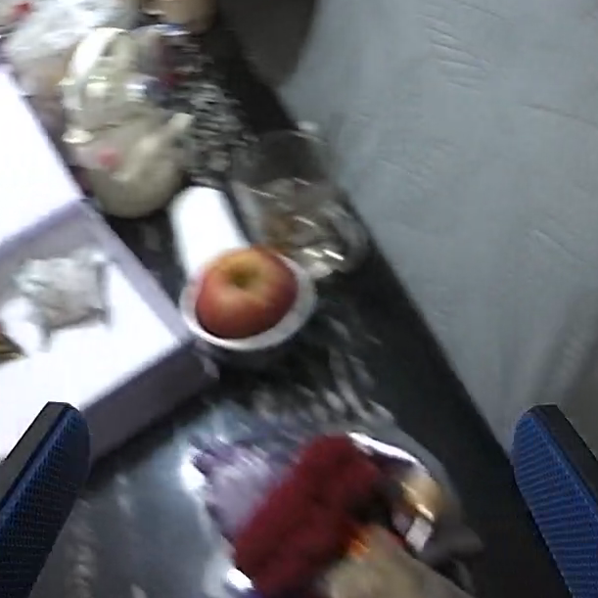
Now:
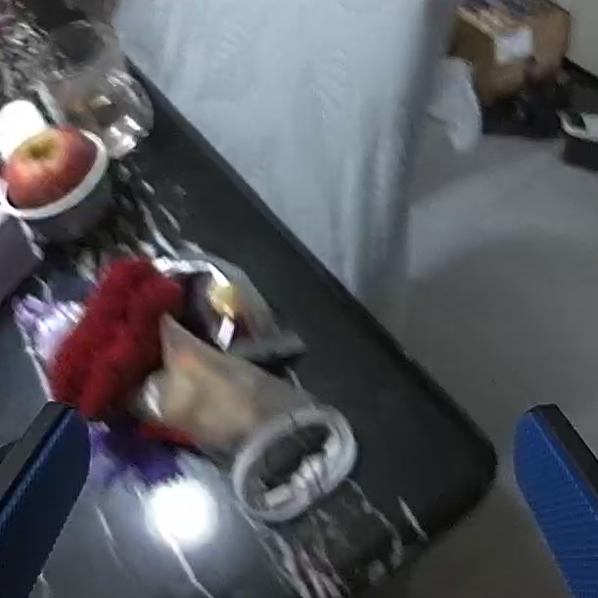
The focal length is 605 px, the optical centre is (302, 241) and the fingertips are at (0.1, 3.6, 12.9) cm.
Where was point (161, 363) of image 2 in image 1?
[353, 556]
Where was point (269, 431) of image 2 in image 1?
out of view
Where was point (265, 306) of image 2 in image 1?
[459, 509]
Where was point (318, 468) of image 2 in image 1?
out of view
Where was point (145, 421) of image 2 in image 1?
out of view
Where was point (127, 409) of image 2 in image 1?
[308, 590]
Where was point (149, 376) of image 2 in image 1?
[337, 564]
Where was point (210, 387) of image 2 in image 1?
[394, 584]
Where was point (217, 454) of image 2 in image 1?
out of view
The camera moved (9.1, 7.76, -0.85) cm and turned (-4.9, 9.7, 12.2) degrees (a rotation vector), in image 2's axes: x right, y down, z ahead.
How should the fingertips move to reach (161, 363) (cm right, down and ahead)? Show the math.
In image 1: (353, 556)
Lens distortion: too large to triangulate
Depth by eye ≈ 34.9 cm
Right of the camera ≈ -8.4 cm
Down from the camera ≈ 7.3 cm
From the fingertips = (right, down, depth) - fingertips = (-8.4, 7.3, 34.9) - (0.1, 3.6, 12.9) = (-8.5, 3.7, 22.0) cm
Between the fingers? no
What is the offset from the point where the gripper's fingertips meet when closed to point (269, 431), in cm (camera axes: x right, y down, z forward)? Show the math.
In image 1: out of view, so can't triangulate
Depth by eye ≈ 32.3 cm
Right of the camera ≈ -1.8 cm
Down from the camera ≈ 10.5 cm
From the fingertips = (right, down, depth) - fingertips = (-1.8, 10.5, 32.3) - (0.1, 3.6, 12.9) = (-1.9, 6.9, 19.4) cm
Between the fingers? no
